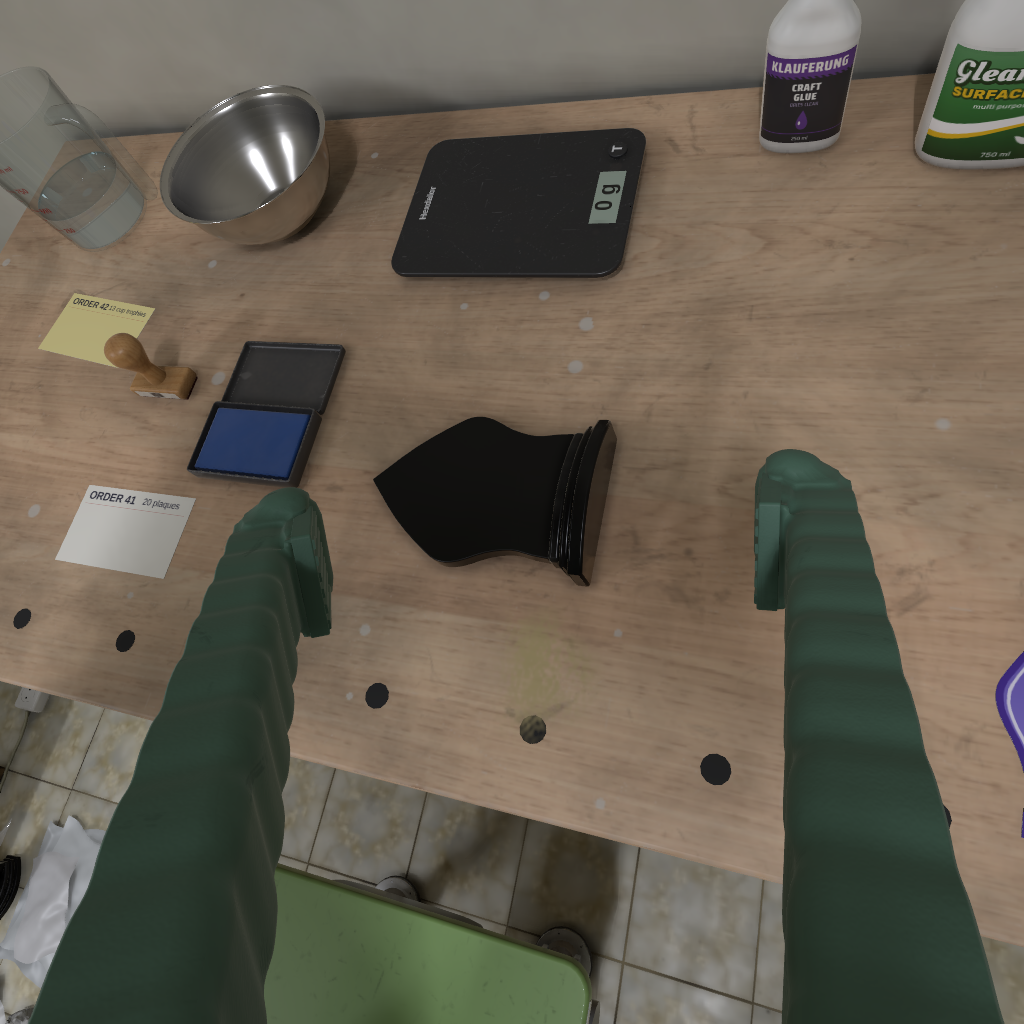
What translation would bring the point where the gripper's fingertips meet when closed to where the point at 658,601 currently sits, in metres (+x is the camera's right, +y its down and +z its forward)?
(0.094, 0.058, 0.247)

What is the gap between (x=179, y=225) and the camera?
2.554 feet

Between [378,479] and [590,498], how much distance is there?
0.610 feet

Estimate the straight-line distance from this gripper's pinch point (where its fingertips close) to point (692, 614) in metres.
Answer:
0.27

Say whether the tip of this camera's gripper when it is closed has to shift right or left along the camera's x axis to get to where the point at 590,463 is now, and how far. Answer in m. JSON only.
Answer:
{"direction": "right", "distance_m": 0.046}

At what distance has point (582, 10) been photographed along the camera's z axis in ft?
2.04

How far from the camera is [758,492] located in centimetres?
20.0

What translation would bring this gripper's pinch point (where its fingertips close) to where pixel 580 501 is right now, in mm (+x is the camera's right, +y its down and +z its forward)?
(39, -12, 237)

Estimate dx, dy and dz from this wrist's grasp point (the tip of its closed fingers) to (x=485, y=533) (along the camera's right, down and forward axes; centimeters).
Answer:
(-2.8, 1.1, 27.8)

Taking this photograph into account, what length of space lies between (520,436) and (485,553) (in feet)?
0.32

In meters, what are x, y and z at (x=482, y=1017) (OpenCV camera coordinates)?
(-0.030, 0.508, 0.691)

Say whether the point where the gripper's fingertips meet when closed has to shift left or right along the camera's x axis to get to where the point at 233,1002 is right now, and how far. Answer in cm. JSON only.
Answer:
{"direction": "left", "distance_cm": 3.9}

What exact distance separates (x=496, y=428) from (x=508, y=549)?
0.341ft

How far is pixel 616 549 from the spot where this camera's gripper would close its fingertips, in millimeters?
278

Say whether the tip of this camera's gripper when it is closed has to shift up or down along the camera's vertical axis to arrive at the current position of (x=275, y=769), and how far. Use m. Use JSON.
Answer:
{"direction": "down", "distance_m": 0.043}

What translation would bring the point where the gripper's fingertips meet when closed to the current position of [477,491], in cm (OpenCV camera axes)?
(-3.5, -2.0, 29.4)

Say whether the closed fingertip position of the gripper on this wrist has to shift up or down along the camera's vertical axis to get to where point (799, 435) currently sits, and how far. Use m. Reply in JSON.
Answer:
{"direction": "up", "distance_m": 0.060}

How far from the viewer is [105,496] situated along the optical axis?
64.8 centimetres

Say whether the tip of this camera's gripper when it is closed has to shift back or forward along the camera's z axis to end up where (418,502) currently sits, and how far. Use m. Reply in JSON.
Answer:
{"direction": "forward", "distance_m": 0.307}

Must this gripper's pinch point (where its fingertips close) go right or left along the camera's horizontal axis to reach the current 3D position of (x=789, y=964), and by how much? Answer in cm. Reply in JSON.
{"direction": "right", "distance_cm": 2.0}
